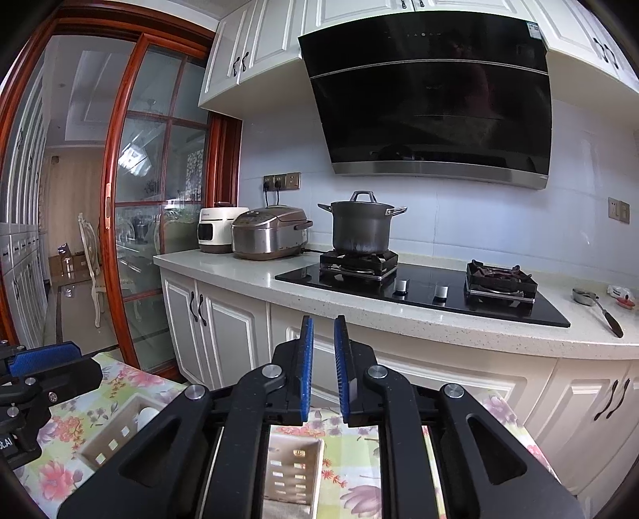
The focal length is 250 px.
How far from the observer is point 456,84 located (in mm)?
557

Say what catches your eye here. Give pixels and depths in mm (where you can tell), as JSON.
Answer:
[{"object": "holder", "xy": [116, 435]}, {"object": "perforated beige wall", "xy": [296, 471], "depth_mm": 129}, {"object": "lidded pot", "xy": [362, 230], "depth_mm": 723}, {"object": "red-framed glass sliding door", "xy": [160, 200]}, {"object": "black hob", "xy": [431, 292]}, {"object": "counter", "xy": [240, 272], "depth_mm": 784}]

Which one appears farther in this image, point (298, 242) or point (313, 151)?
point (313, 151)

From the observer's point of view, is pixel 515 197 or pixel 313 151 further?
pixel 313 151

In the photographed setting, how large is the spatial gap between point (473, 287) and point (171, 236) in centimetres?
147.7

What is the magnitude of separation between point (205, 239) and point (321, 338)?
2.674ft

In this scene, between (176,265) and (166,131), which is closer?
(176,265)

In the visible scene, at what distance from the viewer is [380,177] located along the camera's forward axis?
101.0cm

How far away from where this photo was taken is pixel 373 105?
2.465ft

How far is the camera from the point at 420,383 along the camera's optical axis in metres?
0.473

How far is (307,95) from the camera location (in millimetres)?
1033

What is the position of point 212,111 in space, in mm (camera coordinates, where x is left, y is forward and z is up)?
(645, 1159, 910)

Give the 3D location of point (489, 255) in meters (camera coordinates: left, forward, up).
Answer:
(-0.678, 0.830, 0.035)

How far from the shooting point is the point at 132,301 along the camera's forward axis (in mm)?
1056

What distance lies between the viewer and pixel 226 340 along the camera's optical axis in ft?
2.674

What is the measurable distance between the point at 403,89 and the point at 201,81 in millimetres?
1308

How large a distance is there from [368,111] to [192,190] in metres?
1.123

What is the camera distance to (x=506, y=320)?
402mm
